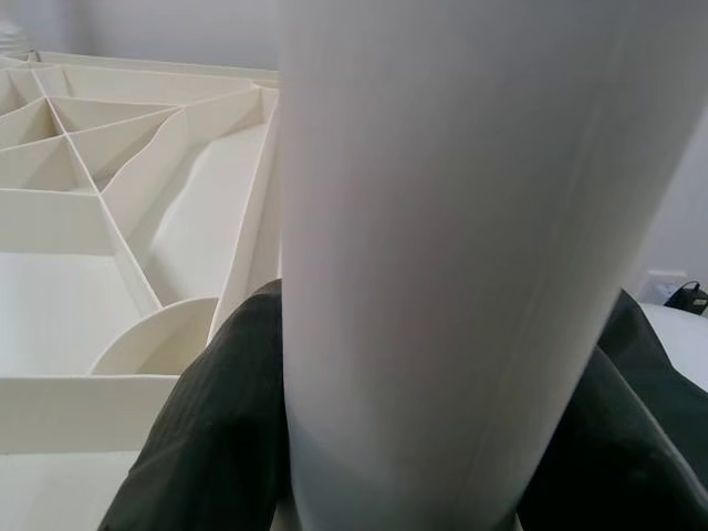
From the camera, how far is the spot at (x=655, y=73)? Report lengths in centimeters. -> Looks like 4.5 centimeters.
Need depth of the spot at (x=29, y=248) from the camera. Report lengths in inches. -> 8.3 inches, roughly.
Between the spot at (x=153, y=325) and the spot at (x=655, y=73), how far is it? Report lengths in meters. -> Close to 0.136 meters.
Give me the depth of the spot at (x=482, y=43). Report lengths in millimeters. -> Roughly 44 millimeters from the viewpoint.
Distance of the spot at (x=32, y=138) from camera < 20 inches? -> yes
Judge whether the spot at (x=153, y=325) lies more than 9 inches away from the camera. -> no
